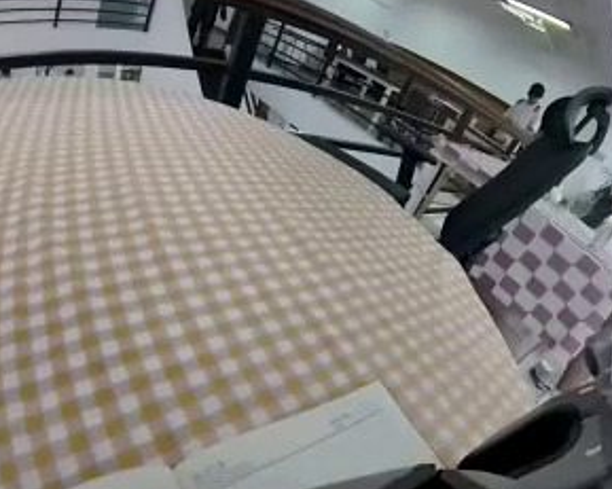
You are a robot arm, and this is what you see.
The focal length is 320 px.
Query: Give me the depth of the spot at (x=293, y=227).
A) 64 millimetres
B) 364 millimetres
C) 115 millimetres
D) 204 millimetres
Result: B
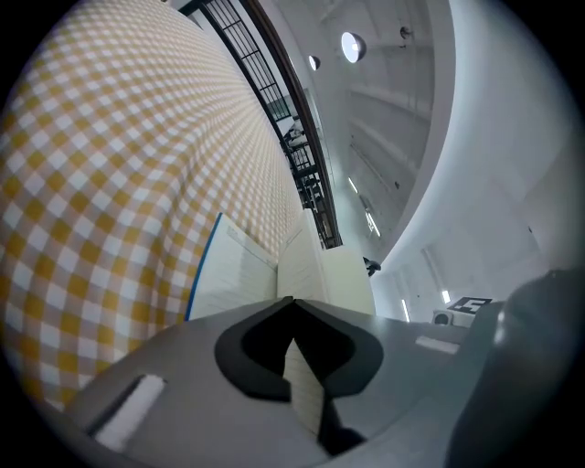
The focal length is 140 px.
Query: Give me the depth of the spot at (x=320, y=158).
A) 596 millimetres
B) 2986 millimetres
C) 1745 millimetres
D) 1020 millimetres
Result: D
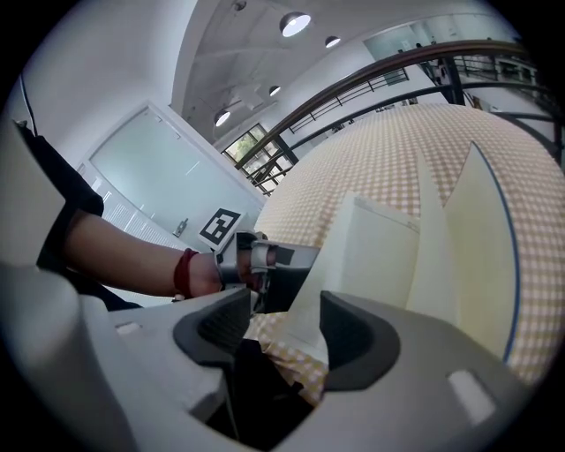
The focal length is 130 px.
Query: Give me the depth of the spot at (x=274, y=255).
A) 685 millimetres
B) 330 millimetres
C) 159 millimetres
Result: C
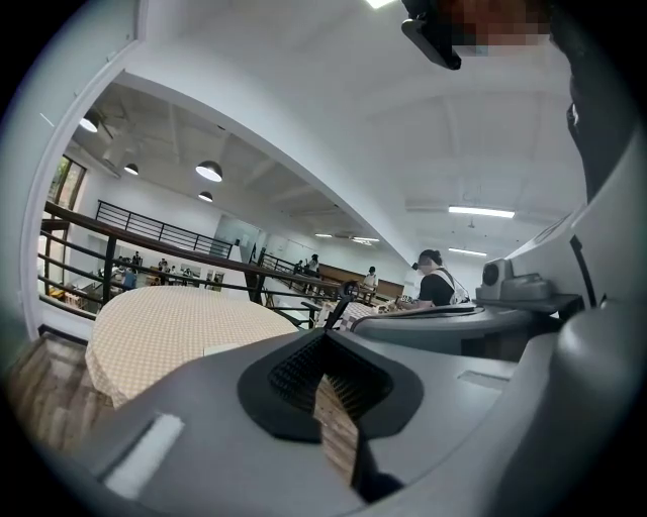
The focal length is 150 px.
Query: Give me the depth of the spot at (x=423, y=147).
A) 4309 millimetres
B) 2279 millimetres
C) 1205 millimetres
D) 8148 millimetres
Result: B
